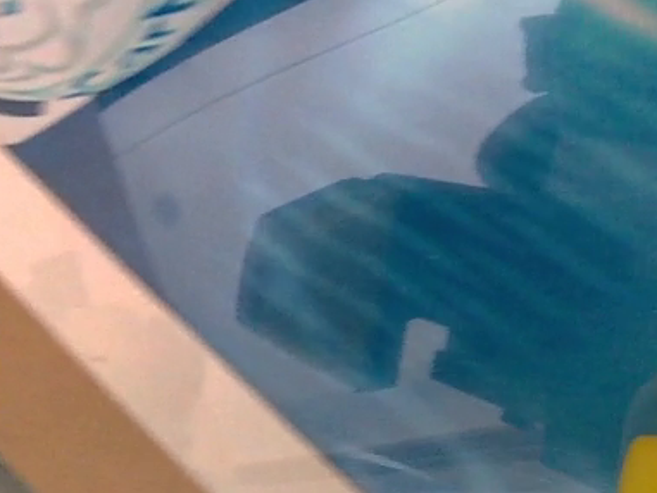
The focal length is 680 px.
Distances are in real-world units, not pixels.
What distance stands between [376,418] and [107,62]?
80 millimetres

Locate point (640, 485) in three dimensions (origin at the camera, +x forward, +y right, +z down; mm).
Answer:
(92, 41, 32)

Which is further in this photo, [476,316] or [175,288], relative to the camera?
[175,288]

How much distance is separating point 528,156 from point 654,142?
16 mm

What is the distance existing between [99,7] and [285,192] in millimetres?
49

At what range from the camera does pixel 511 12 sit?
3.65 inches

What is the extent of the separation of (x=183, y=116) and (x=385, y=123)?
0.037 metres

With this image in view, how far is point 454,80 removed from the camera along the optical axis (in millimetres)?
98

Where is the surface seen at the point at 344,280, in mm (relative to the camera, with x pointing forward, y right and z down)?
(113, 2, 5)

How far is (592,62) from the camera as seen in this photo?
91 millimetres

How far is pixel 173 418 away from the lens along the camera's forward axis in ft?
0.443

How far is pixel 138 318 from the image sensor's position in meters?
0.132

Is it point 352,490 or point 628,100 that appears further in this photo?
point 352,490

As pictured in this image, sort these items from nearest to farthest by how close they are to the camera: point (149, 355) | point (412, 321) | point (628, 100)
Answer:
point (628, 100), point (412, 321), point (149, 355)

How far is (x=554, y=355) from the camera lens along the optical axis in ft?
0.339

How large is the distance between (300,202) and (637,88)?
52 mm

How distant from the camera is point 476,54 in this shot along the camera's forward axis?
96 millimetres

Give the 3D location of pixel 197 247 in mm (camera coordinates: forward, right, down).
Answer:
(122, -24, 0)

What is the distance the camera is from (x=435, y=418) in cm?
11.3

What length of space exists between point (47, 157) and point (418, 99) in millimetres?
76

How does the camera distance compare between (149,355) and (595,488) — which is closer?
(595,488)

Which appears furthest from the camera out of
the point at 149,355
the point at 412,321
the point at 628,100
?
the point at 149,355

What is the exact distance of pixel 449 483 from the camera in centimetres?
11.5
